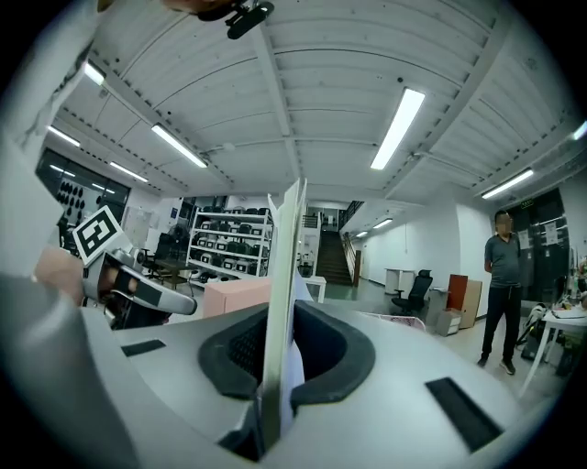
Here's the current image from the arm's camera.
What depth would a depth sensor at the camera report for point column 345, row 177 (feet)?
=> 9.0
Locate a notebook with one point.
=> column 283, row 276
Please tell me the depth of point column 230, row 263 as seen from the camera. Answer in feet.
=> 9.8
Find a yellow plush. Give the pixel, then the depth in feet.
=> not in the image
